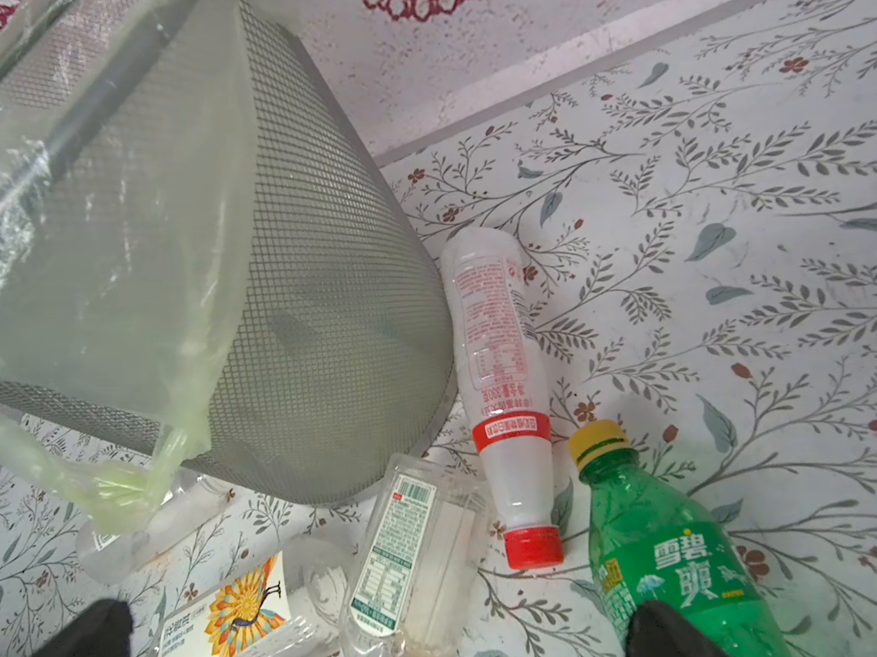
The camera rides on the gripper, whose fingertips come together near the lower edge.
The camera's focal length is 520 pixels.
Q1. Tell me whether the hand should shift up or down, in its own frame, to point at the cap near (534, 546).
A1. down

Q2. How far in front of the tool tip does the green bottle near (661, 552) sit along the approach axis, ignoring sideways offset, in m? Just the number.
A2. 0.09

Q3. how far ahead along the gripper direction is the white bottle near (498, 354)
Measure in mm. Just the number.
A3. 210

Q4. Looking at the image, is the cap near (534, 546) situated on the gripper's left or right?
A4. right

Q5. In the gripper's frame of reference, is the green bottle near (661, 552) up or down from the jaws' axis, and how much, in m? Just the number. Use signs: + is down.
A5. 0.09

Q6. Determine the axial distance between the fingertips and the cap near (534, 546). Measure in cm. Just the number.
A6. 14

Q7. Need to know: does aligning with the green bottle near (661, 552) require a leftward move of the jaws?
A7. nope

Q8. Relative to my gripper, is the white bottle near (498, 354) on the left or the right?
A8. right

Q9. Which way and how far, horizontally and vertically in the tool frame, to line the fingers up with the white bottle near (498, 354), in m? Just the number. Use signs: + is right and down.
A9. (0.07, 0.06)

